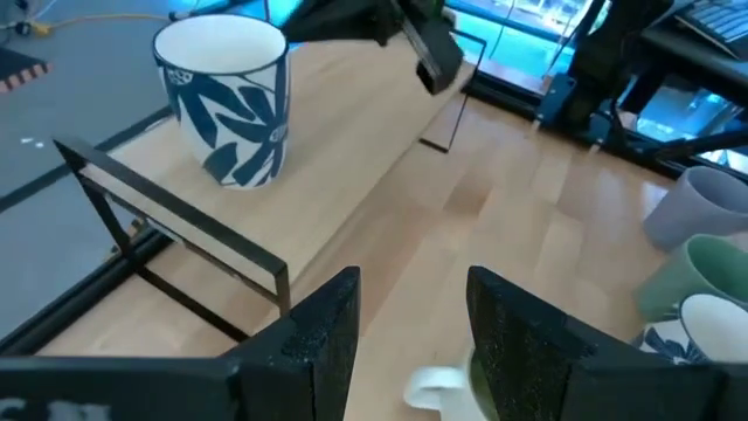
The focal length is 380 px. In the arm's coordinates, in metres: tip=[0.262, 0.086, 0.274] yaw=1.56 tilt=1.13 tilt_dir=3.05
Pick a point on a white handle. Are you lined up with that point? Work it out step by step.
White handle: at (433, 379)
Where the gripper would land, going straight down: below the picture
Gap right in the picture ≈ 0.066 m
Gap up in the picture ≈ 0.053 m
Picture right, in the arm's axes = (cos(yaw), sin(yaw)) = (cos(1.56), sin(1.56)) = (0.011, 1.000)
Picture up, in the arm's axes = (-sin(yaw), cos(yaw)) = (-1.000, 0.011)
Move = gap right × picture right + gap up × picture up = 0.066 × (0.011, 1.000) + 0.053 × (-1.000, 0.011) = (-0.052, 0.067) m
Goal = tip + move = (0.262, 0.086) + (-0.052, 0.067) = (0.210, 0.153) m
Length of the move = √((-0.052)² + 0.067²) = 0.085 m
Lined up (within 0.02 m)? 0.085 ≥ 0.02, so no
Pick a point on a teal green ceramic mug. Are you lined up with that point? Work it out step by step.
Teal green ceramic mug: at (681, 281)
Where the gripper would land, going straight down: below the picture
Gap right in the picture ≈ 0.351 m
Gap up in the picture ≈ 0.167 m
Picture right, in the arm's axes = (cos(yaw), sin(yaw)) = (cos(1.56), sin(1.56)) = (0.011, 1.000)
Picture up, in the arm's axes = (-sin(yaw), cos(yaw)) = (-1.000, 0.011)
Move = gap right × picture right + gap up × picture up = 0.351 × (0.011, 1.000) + 0.167 × (-1.000, 0.011) = (-0.163, 0.353) m
Goal = tip + move = (0.262, 0.086) + (-0.163, 0.353) = (0.099, 0.439) m
Length of the move = √((-0.163)² + 0.353²) = 0.389 m
Lined up (within 0.02 m)? 0.389 ≥ 0.02, so no
